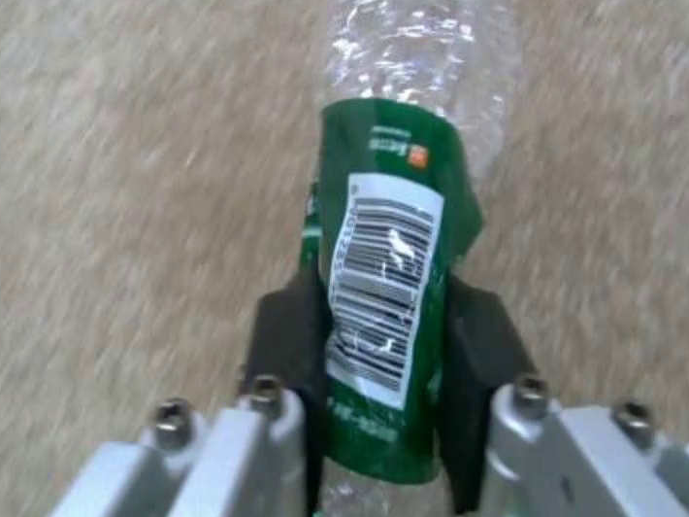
If you measured from the camera, how much farther would the spot at (98, 145) be than the spot at (661, 135), in centimetres? No need to be exact. -> 11
Work out how far the spot at (604, 68) is from the camera's viewpoint. (in centimetres) No need to be exact. -> 15
Distance of the spot at (639, 151) relative to the spot at (26, 383), in centimetres? No need to be exact. -> 26
At what distance from the camera does the spot at (681, 249) appear, in centimetres? No need to be exact. -> 13
How far does the spot at (681, 249) sit from the spot at (538, 119), in centimetres? No need to be exact. -> 5
